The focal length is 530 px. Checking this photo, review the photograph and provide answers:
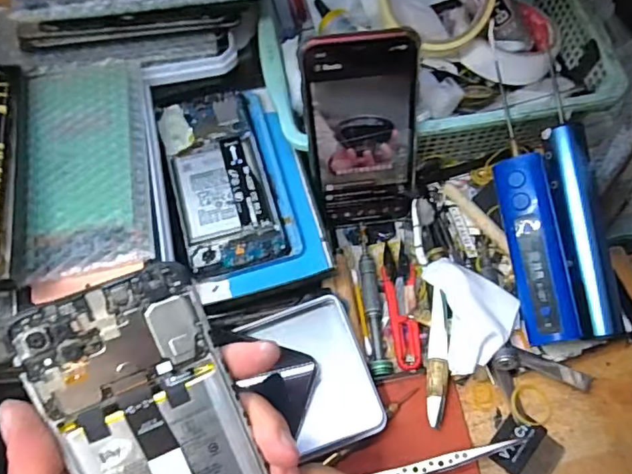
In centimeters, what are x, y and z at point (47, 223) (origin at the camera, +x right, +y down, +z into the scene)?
(-17.2, -0.7, 36.1)

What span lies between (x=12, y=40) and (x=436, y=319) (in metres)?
0.379

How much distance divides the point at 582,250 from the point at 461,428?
0.151 metres

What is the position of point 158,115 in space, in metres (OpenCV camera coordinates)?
(-0.122, -0.093, 0.438)

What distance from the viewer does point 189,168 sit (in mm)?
411

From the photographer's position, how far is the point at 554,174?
1.235 ft

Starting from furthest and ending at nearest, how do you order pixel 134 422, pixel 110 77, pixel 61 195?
pixel 110 77
pixel 61 195
pixel 134 422

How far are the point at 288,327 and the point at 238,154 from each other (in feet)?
0.450

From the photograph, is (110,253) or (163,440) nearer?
(163,440)

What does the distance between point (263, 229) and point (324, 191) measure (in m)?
0.056

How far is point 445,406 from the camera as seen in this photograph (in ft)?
1.132

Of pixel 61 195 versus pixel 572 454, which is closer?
pixel 572 454

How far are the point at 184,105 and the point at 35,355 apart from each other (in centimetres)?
27.1

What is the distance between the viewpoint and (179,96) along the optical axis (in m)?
0.445

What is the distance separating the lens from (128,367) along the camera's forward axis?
225 millimetres

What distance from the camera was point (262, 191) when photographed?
39.8cm

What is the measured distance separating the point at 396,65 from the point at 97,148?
0.688 ft

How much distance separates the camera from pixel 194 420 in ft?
0.755

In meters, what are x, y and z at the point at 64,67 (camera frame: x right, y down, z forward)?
(-0.183, -0.123, 0.422)

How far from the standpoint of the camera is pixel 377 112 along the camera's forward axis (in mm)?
366

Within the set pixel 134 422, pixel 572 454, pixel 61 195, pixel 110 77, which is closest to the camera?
pixel 134 422

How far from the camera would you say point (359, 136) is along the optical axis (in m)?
0.378
